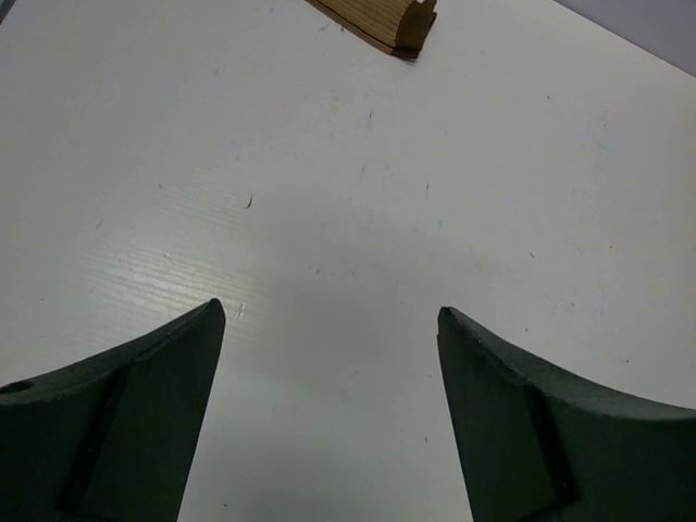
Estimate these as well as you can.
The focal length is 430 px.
distance camera to the bare table at <489, 163>	433 mm
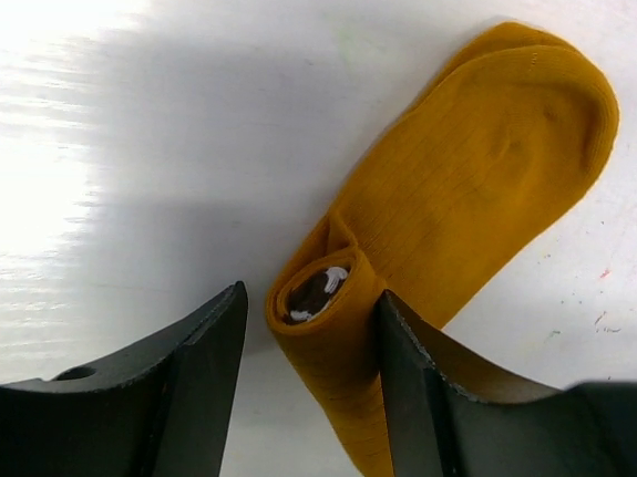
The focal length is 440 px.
distance camera to the mustard yellow sock at <495, 165>	163 mm
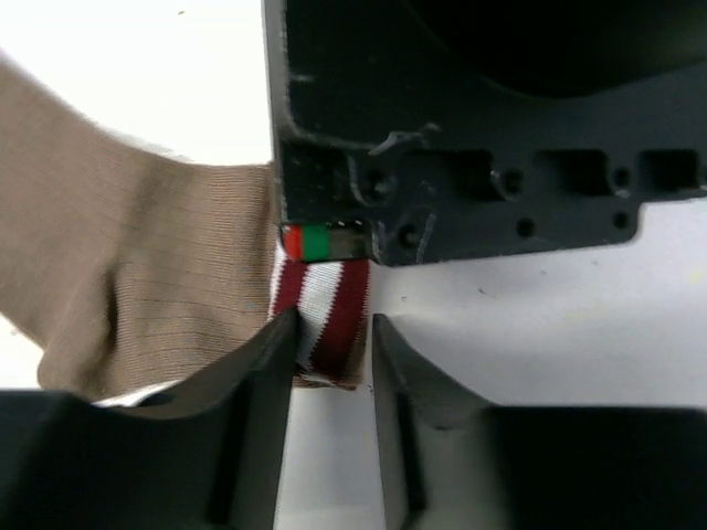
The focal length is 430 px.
distance camera to the light brown sock at <145, 276>	166 mm
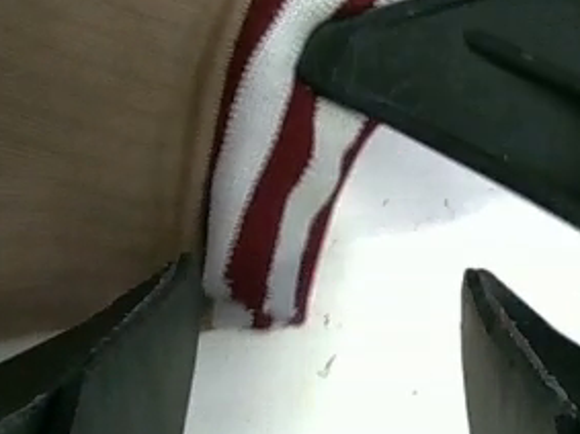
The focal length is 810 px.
distance camera to the spot at <121, 432>	105 mm
